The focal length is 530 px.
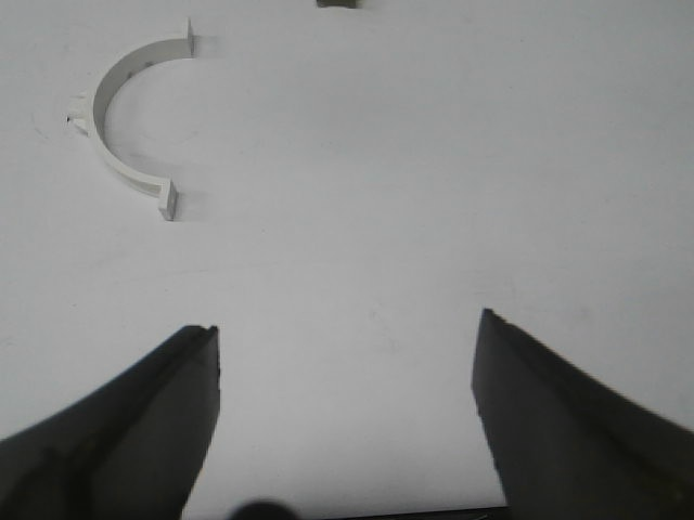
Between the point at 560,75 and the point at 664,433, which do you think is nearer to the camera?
the point at 664,433

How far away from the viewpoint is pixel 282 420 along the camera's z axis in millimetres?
310

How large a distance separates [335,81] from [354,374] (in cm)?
21.6

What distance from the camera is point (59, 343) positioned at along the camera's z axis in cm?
31.7

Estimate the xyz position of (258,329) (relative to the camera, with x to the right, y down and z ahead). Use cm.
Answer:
(-5.5, 5.8, 32.8)

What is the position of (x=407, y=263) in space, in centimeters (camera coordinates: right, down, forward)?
(3.9, 1.8, 35.1)

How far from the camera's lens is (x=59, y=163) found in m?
0.361

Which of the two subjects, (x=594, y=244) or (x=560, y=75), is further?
(x=560, y=75)

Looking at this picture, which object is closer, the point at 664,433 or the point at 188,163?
the point at 664,433

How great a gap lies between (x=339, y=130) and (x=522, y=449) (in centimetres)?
31.4

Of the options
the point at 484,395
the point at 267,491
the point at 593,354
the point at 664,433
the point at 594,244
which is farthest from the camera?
the point at 594,244

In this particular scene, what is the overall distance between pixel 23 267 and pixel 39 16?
0.201 metres

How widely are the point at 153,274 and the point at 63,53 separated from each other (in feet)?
0.622

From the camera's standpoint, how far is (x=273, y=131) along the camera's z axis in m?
0.381

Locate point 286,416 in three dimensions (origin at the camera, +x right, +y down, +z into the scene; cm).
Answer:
(-3.6, 10.5, 31.1)

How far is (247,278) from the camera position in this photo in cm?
34.0

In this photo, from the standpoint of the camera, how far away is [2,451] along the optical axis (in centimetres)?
6.7

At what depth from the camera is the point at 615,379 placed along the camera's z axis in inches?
13.07

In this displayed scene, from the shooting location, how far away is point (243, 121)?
38.3 centimetres

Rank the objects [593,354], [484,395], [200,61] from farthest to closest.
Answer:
[200,61] > [593,354] > [484,395]

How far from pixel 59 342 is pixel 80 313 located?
0.79 inches

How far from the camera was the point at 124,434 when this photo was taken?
0.075m

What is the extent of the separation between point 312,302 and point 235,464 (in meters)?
0.102
